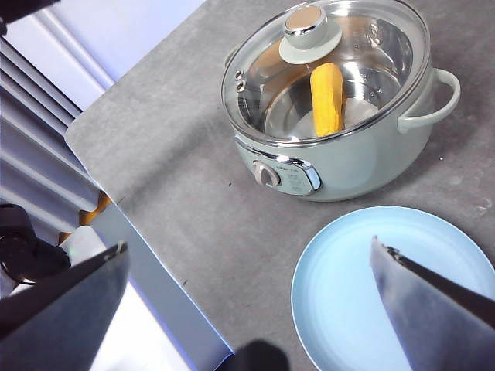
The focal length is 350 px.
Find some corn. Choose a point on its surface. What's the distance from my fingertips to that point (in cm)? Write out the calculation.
Where the fingertips would meet: pixel (253, 251), depth ≈ 13.4 cm
Corn: pixel (327, 92), depth ≈ 44.6 cm
Forward = object depth − fingertip depth = 44.6 − 13.4 = 31.2 cm
Right of the fingertips ≈ 9.4 cm
Down from the fingertips ≈ -14.4 cm
Straight-line distance = √(forward² + right² + down²) = √(31.2² + 9.4² + (-14.4)²) = 35.6 cm
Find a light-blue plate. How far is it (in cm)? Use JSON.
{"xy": [346, 334], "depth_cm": 5.6}
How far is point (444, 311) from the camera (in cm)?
7.9
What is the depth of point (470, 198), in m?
0.393
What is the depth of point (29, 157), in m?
1.471
